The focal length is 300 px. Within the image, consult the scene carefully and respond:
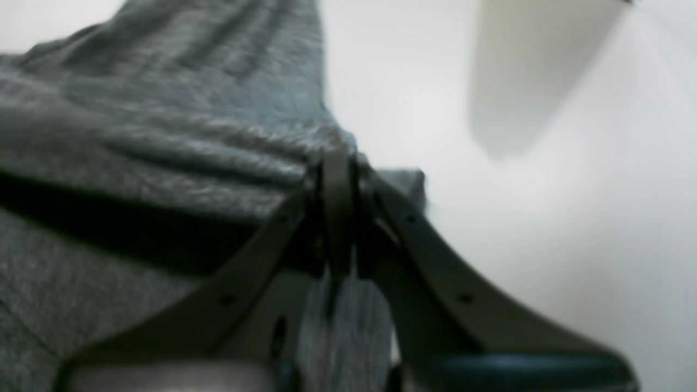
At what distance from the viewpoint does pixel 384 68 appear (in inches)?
8.77

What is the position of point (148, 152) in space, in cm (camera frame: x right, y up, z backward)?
(-10.8, 2.4, -15.9)

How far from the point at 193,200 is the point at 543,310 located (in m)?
0.241

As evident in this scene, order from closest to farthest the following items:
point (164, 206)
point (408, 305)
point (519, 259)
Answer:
point (408, 305) < point (164, 206) < point (519, 259)

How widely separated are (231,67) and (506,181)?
0.682ft

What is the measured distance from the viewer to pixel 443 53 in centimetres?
23.5

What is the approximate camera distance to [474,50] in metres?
0.241

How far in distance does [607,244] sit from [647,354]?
87mm

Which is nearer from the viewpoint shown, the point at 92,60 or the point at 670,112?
the point at 92,60

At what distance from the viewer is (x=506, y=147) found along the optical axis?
23.1cm

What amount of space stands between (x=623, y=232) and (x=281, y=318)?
0.291m

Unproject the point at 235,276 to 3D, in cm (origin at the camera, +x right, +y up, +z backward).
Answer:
(-2.4, -1.7, -6.3)

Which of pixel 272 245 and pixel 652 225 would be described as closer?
pixel 272 245

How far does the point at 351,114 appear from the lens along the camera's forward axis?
211mm

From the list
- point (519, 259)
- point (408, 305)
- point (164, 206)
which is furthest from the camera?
point (519, 259)

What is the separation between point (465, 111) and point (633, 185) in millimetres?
162

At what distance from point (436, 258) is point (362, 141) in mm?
150

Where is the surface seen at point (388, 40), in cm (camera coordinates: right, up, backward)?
(3.0, 12.0, -22.8)

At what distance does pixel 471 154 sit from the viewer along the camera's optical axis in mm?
224

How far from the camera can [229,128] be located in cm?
16.6

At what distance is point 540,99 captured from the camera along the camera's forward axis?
9.68 inches

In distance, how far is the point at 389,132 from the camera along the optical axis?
0.703ft

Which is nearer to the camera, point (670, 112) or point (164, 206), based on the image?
point (164, 206)
